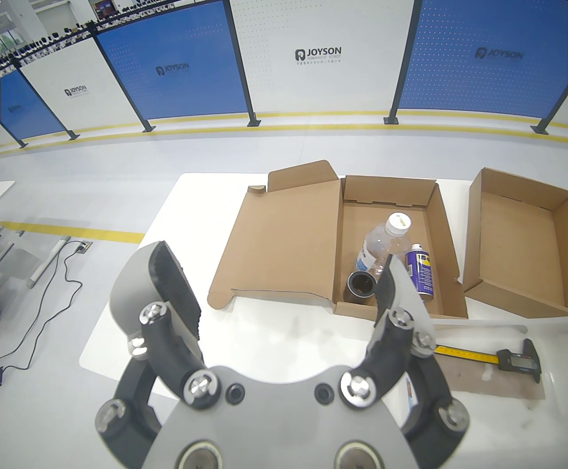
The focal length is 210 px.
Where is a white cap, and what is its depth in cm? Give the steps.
Pixel: (399, 222)
Edges: (392, 235), (404, 213)
Span in pixels = √((404 − 392)² + (235 − 213)²) = 25 px
Physical span ≈ 3.4 cm
Distance = focal length × physical span / span in pixels = 210 × 3.4 / 25 = 28.6 cm
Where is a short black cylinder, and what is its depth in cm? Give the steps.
Pixel: (360, 288)
Edges: (356, 303), (363, 271)
Span in pixels = √((363 − 356)² + (303 − 271)²) = 33 px
Physical span ≈ 5.7 cm
Distance = focal length × physical span / span in pixels = 210 × 5.7 / 33 = 36.3 cm
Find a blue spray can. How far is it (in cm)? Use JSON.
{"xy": [419, 266], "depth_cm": 39.7}
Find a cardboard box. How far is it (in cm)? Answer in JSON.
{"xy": [298, 233], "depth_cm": 47.3}
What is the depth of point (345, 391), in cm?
5.8
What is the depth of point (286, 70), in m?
1.97
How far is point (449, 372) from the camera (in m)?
0.34
